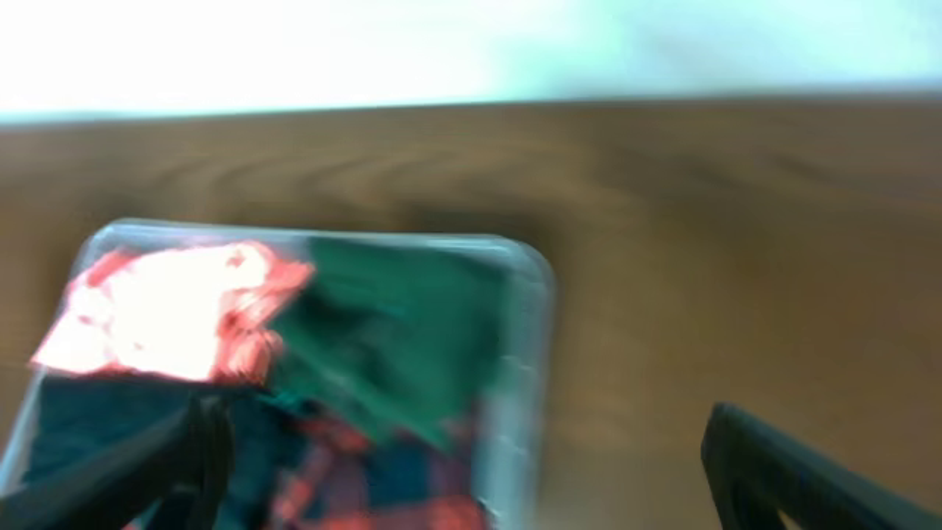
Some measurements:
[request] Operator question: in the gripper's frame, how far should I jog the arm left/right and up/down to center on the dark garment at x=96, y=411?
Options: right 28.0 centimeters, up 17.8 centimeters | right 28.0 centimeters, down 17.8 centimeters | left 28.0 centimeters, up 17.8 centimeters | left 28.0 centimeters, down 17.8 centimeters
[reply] left 28.0 centimeters, down 17.8 centimeters
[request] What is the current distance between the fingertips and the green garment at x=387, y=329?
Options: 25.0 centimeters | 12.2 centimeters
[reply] 25.0 centimeters
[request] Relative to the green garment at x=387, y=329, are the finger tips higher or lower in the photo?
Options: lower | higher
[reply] lower
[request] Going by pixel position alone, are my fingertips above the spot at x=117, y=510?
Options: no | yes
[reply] yes
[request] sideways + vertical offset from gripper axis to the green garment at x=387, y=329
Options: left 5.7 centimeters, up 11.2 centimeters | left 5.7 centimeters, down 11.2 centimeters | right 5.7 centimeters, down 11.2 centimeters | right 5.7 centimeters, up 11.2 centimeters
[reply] left 5.7 centimeters, down 11.2 centimeters
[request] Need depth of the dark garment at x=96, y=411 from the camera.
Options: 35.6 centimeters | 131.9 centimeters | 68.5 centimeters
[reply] 35.6 centimeters
